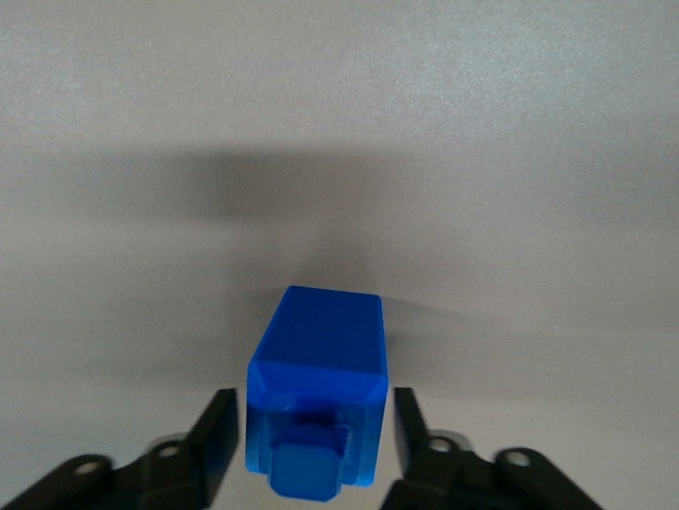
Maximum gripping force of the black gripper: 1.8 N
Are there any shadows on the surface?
Yes, soft shadows fall across it.
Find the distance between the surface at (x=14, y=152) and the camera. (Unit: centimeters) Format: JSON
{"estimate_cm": 18.1}
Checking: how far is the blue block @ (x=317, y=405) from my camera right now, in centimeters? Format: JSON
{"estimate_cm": 12.8}
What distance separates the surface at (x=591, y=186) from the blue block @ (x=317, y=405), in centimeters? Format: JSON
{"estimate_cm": 14.4}
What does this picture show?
It shows a blue block-like object between the two black fingers of a gripper, against a plain grey surface.
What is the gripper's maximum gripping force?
1.8 N
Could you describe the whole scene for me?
A blue, block-like object with a smaller protruding part at its near end sits between two black gripper fingers. The fingers reach in from the bottom of the picture and have round metal fasteners on them. Behind them is a plain greyish surface with soft shadows across it.
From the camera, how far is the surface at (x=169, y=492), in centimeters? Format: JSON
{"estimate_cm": 8.4}
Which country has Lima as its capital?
Peru
